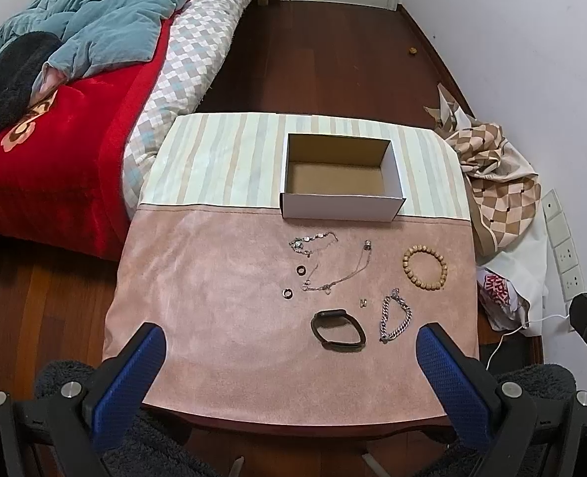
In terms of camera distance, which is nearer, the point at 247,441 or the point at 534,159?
the point at 247,441

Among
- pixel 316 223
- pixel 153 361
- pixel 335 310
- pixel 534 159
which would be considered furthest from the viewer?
pixel 534 159

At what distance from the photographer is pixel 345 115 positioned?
121.8 cm

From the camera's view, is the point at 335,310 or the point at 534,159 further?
the point at 534,159

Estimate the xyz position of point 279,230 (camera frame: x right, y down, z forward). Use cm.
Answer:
(-2.1, -1.2, 46.6)

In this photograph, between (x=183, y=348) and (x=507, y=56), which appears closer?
(x=183, y=348)

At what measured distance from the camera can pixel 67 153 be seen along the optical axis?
1.544 feet

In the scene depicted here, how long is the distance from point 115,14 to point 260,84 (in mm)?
804

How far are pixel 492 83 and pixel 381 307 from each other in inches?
46.65

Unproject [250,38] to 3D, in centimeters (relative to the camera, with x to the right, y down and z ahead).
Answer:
(-25.5, -119.7, 152.8)

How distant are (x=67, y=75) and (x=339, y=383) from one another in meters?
0.970

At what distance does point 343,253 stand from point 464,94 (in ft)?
4.315

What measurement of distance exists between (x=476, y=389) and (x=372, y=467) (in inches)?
28.13

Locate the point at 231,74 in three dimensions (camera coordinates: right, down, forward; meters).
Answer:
(-0.309, -0.826, 1.347)

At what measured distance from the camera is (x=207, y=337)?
39.0cm

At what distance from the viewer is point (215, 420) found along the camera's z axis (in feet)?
1.118

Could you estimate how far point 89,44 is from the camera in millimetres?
562

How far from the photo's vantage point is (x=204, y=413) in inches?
13.40

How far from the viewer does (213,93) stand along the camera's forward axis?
50.03 inches

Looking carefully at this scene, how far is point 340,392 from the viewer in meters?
0.361

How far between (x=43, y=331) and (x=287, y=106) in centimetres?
133.1

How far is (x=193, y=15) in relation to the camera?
76.0cm

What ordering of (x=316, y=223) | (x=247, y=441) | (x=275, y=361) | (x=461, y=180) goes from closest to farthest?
(x=275, y=361) < (x=316, y=223) < (x=461, y=180) < (x=247, y=441)
